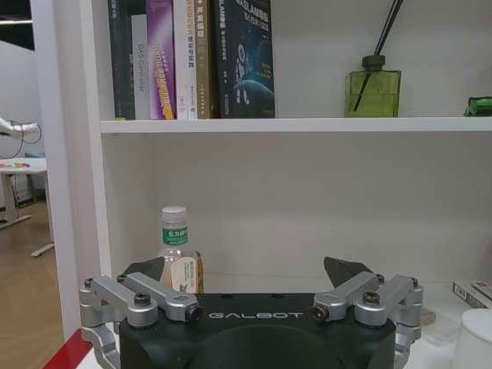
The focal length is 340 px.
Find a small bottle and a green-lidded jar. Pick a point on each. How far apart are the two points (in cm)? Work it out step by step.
Small bottle: at (180, 275), depth ~ 54.7 cm
Green-lidded jar: at (374, 89), depth ~ 64.0 cm
Difference across the image ~ 47.8 cm
Depth difference = 64.0 - 54.7 = 9.3 cm
Total distance = sqrt(difference across the image**2 + depth difference**2) = sqrt(47.8**2 + 9.3**2) = 48.7 cm
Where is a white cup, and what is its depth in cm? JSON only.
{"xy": [478, 366], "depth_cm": 39.8}
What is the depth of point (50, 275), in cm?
227.3
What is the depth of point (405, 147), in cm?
68.8
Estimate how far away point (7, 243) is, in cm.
327.8
